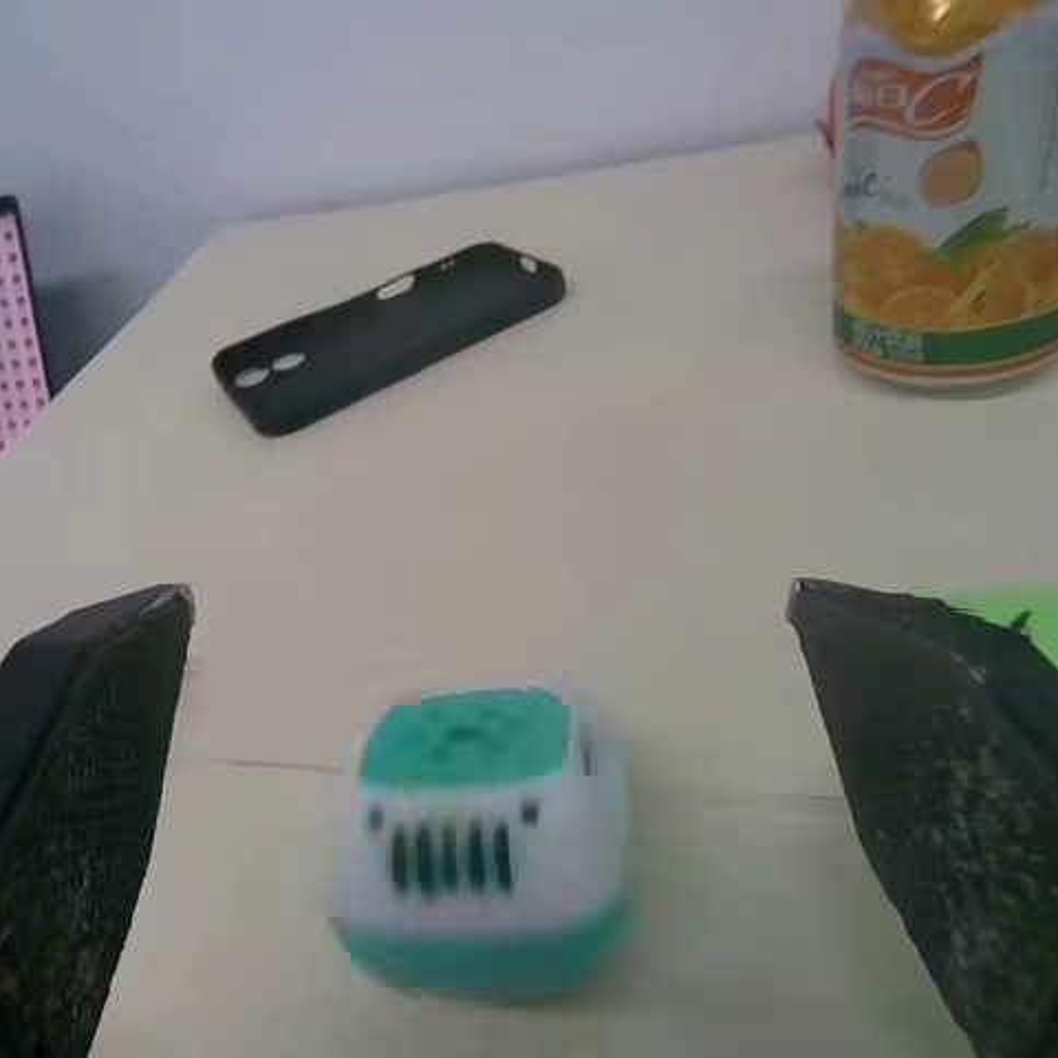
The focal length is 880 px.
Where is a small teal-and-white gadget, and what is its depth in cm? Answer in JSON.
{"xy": [481, 860], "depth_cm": 14.1}
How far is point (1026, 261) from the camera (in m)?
0.227
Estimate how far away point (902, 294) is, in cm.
24.3
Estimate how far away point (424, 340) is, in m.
0.358
